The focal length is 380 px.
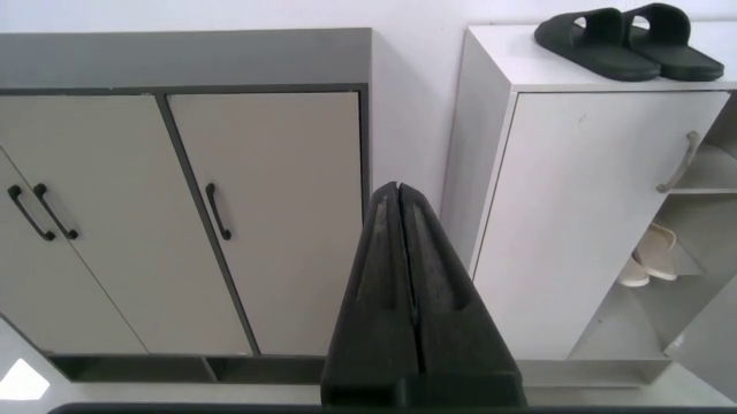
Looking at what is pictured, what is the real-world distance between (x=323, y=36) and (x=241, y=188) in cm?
26.8

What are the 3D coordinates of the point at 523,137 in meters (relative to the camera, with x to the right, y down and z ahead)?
(0.195, -0.095, 0.469)

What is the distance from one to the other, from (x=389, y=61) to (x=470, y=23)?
5.93 inches

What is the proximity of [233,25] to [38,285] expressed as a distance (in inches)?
22.48

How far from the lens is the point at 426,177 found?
32.29 inches

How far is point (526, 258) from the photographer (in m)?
0.60

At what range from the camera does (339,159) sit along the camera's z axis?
1.639 feet

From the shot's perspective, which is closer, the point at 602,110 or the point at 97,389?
the point at 602,110

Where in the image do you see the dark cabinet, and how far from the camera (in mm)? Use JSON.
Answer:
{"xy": [183, 69], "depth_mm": 485}

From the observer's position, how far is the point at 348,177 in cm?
51.7

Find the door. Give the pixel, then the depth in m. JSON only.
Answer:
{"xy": [577, 207], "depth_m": 0.532}

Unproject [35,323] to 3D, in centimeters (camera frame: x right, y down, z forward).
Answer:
(-64.8, 21.6, 73.0)

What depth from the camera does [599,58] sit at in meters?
0.44

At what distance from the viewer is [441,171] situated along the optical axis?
810 mm

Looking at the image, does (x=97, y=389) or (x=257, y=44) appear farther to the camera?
(x=97, y=389)

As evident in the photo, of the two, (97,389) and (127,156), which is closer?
(127,156)

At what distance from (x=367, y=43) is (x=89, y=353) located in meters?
0.84

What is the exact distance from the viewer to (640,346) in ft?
2.60

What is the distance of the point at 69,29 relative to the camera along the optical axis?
25.67 inches
